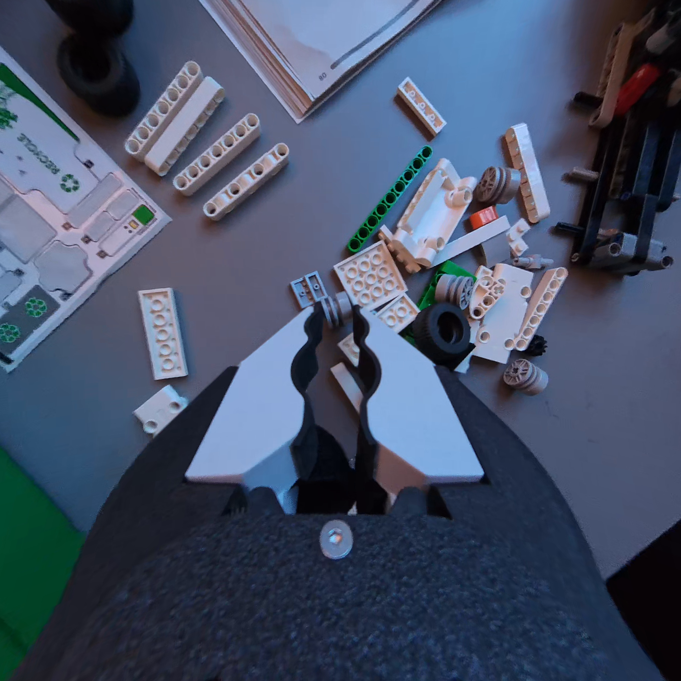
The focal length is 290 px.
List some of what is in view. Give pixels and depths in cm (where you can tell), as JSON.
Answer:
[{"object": "black tyre", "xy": [442, 331]}, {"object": "sticker sheet", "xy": [55, 221], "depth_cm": 14.7}, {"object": "small grey wheel hub", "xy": [334, 311], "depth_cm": 15.0}, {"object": "white plate", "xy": [162, 331], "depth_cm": 15.5}, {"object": "small grey plate", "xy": [309, 289], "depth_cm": 16.2}]

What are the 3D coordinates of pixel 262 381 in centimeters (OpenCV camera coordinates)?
(-2.4, 1.3, 9.0)

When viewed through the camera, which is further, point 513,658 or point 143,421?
point 143,421

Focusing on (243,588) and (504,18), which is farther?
(504,18)

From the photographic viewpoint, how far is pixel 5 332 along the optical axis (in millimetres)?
149

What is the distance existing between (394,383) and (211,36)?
19.9 centimetres

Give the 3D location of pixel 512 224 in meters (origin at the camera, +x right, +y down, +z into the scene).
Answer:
(0.104, -0.070, 0.173)

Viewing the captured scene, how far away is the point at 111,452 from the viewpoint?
161mm

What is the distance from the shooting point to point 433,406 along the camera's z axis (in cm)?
8.1

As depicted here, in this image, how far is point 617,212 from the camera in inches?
6.94

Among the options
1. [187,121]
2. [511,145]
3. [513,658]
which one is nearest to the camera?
[513,658]

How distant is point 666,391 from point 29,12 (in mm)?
420

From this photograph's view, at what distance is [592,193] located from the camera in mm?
171

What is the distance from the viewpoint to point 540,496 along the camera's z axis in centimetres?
6.0

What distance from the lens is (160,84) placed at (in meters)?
0.15

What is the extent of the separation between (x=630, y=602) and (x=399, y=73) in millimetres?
423

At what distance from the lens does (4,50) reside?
139 mm

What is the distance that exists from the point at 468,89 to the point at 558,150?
2.57 inches
